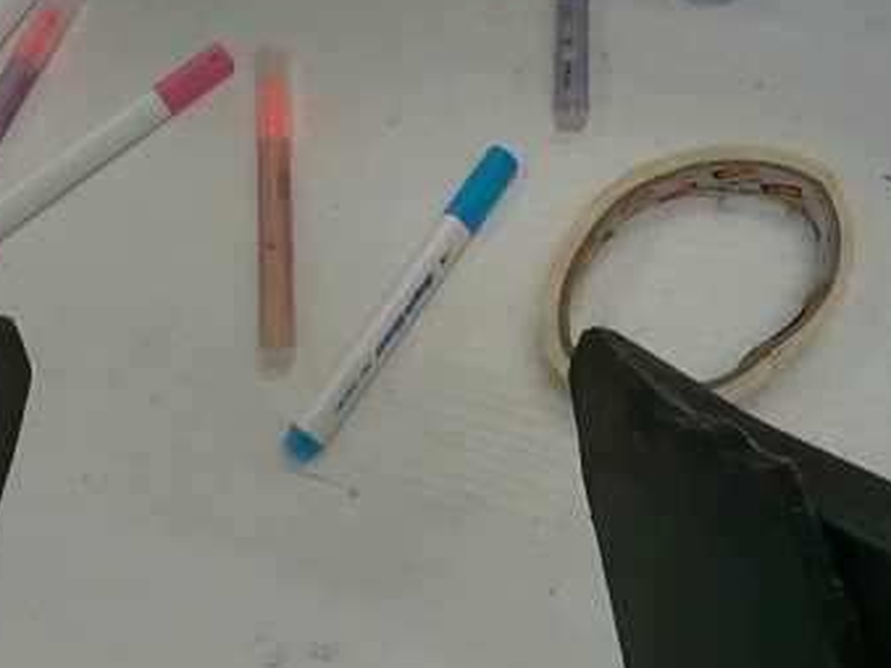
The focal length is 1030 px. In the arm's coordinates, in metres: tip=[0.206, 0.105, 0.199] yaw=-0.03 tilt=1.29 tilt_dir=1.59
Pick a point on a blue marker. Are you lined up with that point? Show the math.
Blue marker: at (406, 301)
Going straight down, the gripper lands at: (429, 521)
Gap right in the picture ≈ -0.005 m
Gap up in the picture ≈ 0.069 m
Picture right, in the arm's axes = (cos(yaw), sin(yaw)) = (cos(-0.03), sin(-0.03)) = (1.000, -0.030)
Picture up, in the arm's axes = (-sin(yaw), cos(yaw)) = (0.030, 1.000)
Move = gap right × picture right + gap up × picture up = -0.005 × (1.000, -0.030) + 0.069 × (0.030, 1.000) = (-0.003, 0.069) m
Goal = tip + move = (0.206, 0.105) + (-0.003, 0.069) = (0.203, 0.174) m
Distance to move = √((-0.003)² + 0.069²) = 0.069 m
Lined up (within 0.02 m)? 0.069 ≥ 0.02, so no
